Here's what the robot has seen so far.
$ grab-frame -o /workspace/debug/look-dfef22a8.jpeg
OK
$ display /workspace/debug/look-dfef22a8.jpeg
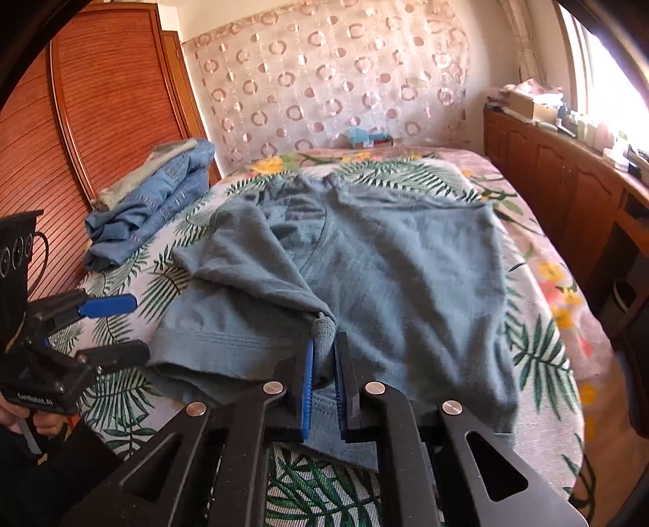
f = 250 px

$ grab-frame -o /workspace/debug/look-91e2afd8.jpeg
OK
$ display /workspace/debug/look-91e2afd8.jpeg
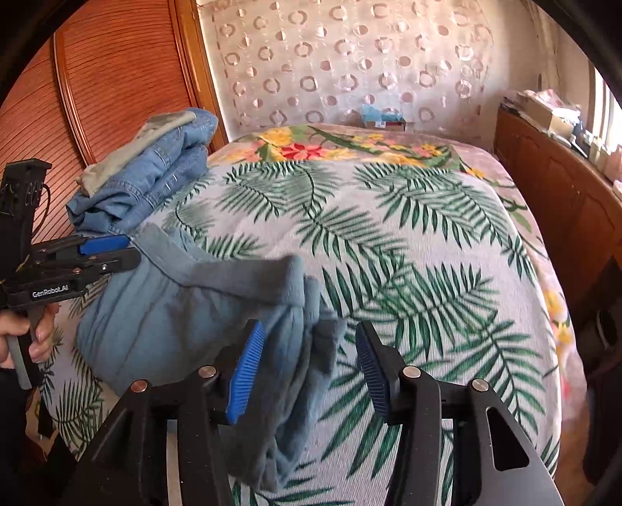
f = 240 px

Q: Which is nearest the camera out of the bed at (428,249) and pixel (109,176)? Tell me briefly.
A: That would be the bed at (428,249).
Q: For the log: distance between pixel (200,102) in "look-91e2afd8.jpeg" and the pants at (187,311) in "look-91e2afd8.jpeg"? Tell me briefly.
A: Somewhere around 1383 millimeters.
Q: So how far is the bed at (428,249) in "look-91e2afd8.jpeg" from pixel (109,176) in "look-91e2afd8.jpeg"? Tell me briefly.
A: It comes to 416 millimeters.
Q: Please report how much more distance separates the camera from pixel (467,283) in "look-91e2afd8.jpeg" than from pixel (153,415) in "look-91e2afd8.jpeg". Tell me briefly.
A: That's about 110 millimeters.
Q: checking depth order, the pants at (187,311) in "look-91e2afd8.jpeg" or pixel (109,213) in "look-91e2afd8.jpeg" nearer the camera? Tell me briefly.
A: The nearer one is the pants at (187,311) in "look-91e2afd8.jpeg".
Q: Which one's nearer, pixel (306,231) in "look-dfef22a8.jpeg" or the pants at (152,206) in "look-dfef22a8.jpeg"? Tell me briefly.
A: Pixel (306,231) in "look-dfef22a8.jpeg", it seems.
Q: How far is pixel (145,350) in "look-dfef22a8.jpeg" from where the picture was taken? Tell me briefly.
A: It's 131 millimeters away.
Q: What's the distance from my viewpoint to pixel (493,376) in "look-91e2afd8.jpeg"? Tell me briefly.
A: Maybe 111 millimeters.
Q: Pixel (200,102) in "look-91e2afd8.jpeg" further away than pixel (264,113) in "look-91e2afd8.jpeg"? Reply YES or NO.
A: NO
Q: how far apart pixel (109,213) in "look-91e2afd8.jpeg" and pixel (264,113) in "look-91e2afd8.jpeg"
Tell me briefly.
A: It's about 2018 millimeters.
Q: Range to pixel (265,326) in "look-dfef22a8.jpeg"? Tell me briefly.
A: About 146 millimeters from the camera.
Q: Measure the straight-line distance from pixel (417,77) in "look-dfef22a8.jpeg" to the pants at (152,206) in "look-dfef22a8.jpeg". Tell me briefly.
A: It's about 1992 millimeters.
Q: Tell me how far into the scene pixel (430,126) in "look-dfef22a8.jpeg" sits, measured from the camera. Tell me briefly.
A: Somewhere near 1586 millimeters.
